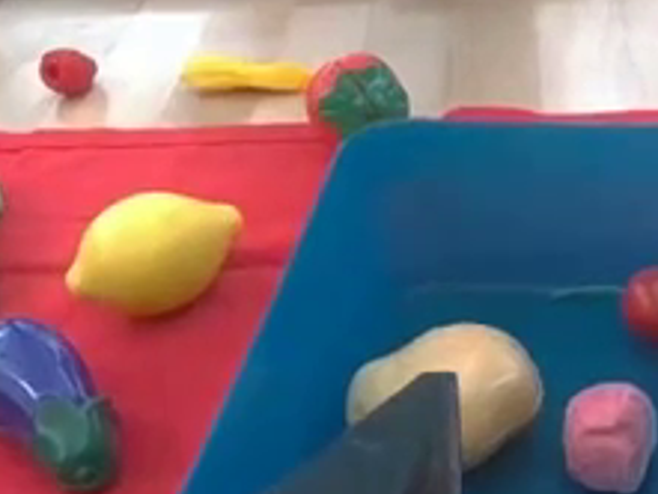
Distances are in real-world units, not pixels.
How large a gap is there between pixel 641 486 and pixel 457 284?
11.1 cm

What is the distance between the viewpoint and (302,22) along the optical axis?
1.845 ft

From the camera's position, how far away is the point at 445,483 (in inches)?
3.84

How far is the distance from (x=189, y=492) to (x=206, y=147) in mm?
269

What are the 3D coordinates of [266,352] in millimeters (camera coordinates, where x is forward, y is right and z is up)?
(257, -15, -28)

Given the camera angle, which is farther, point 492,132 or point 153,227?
point 153,227

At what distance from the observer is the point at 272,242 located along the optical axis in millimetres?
398

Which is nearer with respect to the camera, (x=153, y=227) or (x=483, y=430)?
(x=483, y=430)

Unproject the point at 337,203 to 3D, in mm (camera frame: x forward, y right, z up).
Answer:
(311, 4, 13)

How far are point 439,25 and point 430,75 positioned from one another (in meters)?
0.06

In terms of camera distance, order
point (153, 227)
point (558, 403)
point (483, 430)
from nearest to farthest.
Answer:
point (483, 430)
point (558, 403)
point (153, 227)

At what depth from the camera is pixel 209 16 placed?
58.6cm

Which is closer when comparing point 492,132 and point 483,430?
point 483,430

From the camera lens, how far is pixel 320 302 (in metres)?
0.29

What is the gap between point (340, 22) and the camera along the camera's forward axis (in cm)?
55.6

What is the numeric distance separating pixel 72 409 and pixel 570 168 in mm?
174

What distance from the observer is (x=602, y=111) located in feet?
1.45

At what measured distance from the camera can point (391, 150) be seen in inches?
13.04

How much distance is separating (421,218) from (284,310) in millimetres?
91

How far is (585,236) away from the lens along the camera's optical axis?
32.9 cm

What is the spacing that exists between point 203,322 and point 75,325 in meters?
0.05

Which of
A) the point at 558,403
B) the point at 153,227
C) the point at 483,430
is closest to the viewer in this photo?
the point at 483,430

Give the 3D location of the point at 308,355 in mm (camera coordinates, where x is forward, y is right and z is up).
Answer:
(279, -5, -31)
